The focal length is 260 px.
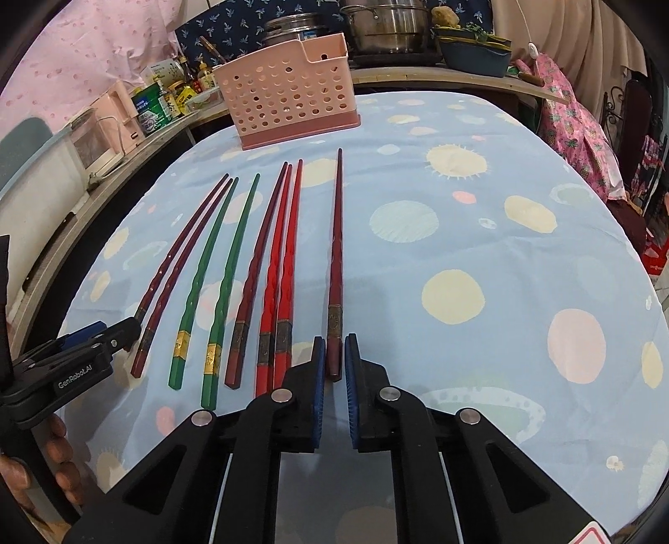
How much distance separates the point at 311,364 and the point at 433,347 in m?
0.062

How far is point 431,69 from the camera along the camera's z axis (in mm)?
520

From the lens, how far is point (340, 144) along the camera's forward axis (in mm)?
274

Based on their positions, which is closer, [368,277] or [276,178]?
[368,277]

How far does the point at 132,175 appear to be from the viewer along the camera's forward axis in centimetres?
41.5

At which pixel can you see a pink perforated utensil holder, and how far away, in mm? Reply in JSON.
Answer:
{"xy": [289, 92], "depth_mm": 273}

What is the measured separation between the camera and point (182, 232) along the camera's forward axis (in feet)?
0.758

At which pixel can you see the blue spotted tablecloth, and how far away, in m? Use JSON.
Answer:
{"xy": [480, 234], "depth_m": 0.153}

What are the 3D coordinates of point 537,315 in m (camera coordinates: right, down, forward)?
(0.111, 0.019, 0.111)

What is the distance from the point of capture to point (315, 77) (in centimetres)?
25.7

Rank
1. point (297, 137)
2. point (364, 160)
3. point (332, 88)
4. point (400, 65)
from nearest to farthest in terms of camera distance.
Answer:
point (364, 160)
point (332, 88)
point (297, 137)
point (400, 65)

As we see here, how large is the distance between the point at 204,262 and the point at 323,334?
123 millimetres

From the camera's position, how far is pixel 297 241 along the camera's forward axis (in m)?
0.185

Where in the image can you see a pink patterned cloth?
(573, 129)

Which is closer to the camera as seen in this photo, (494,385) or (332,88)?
(494,385)

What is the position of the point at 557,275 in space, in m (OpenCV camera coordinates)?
(0.141, -0.003, 0.120)

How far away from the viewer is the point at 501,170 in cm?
19.4

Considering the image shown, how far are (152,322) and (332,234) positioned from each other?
6.23 inches

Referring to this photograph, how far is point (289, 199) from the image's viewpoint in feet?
0.730

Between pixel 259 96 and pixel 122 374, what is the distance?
359 mm
